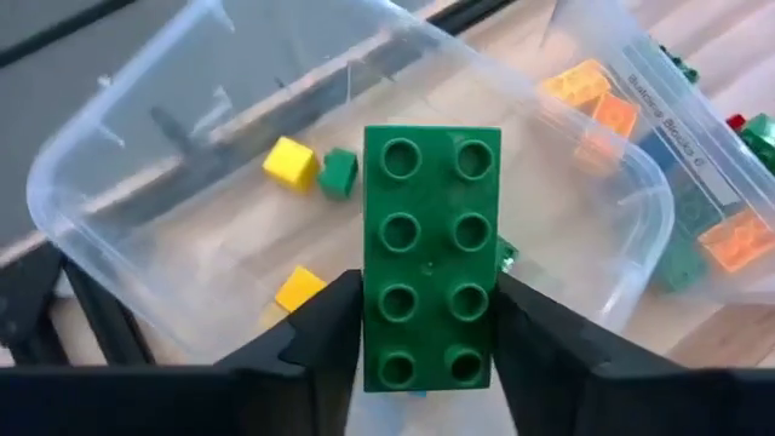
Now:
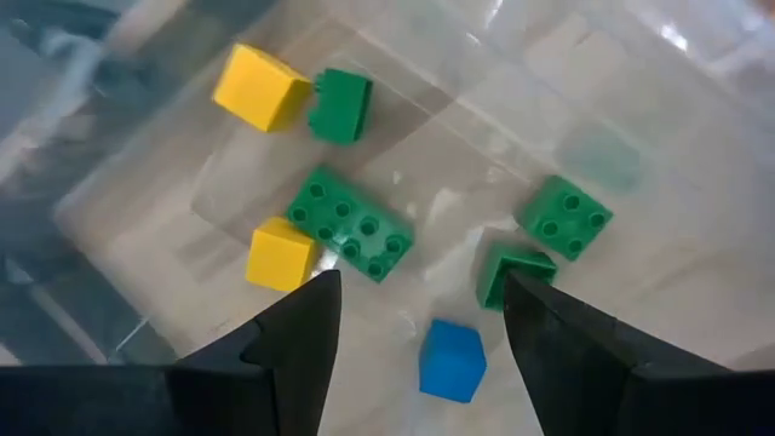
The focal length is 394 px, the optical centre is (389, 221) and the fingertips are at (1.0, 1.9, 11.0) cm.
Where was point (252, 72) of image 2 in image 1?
[290, 148]
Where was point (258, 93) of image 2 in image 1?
[291, 160]
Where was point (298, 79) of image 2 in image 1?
[314, 154]
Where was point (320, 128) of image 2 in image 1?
[324, 183]
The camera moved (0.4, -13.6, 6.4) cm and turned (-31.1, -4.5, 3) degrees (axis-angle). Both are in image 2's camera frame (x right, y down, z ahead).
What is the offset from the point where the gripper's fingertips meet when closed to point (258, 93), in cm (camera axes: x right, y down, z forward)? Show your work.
Match in image 1: (291, 160)
Lens distortion: small
With the camera's turn undone = (291, 160) rotated by (31.1, 4.5, -3) degrees = (291, -97)
Parallax in y = -97 − 93 = -190 px
Pixels from centre = -97 − 221 = -318 px
Depth = (focal length × move down − pixels from centre × move ahead) ÷ parallax = (394 × (-13.6) − (-318) × 6.4) ÷ (-190) = (-5358.4 − (-2035.2)) ÷ (-190) = -3323.2 ÷ (-190) = 17.5 cm
Right of the camera = (x − centre x) × depth ÷ focal length = (258 − 389) × 17.5 ÷ 394 = -5.8 cm
Down from the camera = (y − centre y) × depth ÷ focal length = (93 − 221) × 17.5 ÷ 394 = -5.7 cm
Offset = (right, down, depth) − fingertips = (-5.8, -5.7, 17.5) − (1.0, 1.9, 11.0) = (-6.8, -7.6, 6.5) cm
Between the fingers? no
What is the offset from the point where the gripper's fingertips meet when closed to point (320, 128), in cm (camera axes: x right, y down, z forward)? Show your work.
Match in image 1: (324, 183)
Lens distortion: small
With the camera's turn undone = (324, 183) rotated by (31.1, 4.5, -3) degrees = (336, -66)
Parallax in y = -66 − 128 = -194 px
Pixels from centre = -66 − 221 = -287 px
Depth = (focal length × move down − pixels from centre × move ahead) ÷ parallax = (394 × (-13.6) − (-287) × 6.4) ÷ (-194) = (-5358.4 − (-1836.8)) ÷ (-194) = -3521.6 ÷ (-194) = 18.2 cm
Right of the camera = (x − centre x) × depth ÷ focal length = (320 − 389) × 18.2 ÷ 394 = -3.2 cm
Down from the camera = (y − centre y) × depth ÷ focal length = (128 − 221) × 18.2 ÷ 394 = -4.3 cm
Offset = (right, down, depth) − fingertips = (-3.2, -4.3, 18.2) − (1.0, 1.9, 11.0) = (-4.2, -6.2, 7.2) cm
Between the fingers? no
